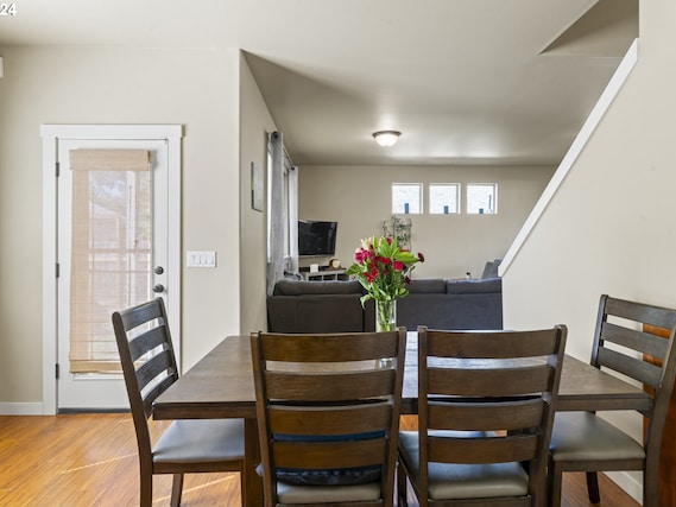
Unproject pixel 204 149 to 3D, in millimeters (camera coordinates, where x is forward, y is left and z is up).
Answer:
(3129, 966, 759)

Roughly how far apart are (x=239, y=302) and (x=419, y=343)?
7.18ft

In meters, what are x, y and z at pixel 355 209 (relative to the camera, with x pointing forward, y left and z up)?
(7.98, -0.33, 0.82)

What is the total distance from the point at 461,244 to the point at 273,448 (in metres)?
7.33

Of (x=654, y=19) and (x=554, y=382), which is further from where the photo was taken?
(x=654, y=19)

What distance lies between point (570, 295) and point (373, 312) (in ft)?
7.66

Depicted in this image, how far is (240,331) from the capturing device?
3177mm

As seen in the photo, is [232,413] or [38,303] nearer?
[232,413]

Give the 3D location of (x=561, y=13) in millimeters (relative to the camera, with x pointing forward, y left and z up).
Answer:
(2649, -1384, 1487)

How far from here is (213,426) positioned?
1.71 metres

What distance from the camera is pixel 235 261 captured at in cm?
313

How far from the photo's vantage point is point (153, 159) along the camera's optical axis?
3.12 meters

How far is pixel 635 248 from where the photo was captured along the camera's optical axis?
194 cm

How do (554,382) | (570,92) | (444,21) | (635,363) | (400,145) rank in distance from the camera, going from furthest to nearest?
(400,145) > (570,92) > (444,21) > (635,363) > (554,382)

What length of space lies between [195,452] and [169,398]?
0.37m

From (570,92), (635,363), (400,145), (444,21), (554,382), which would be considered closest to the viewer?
(554,382)

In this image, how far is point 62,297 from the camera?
10.2 ft

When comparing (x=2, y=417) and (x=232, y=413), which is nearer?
(x=232, y=413)

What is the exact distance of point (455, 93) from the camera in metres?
4.07

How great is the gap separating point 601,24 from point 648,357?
87.7 inches

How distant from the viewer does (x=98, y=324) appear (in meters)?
3.10

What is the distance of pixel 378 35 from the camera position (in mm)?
2913

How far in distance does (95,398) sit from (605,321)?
128 inches
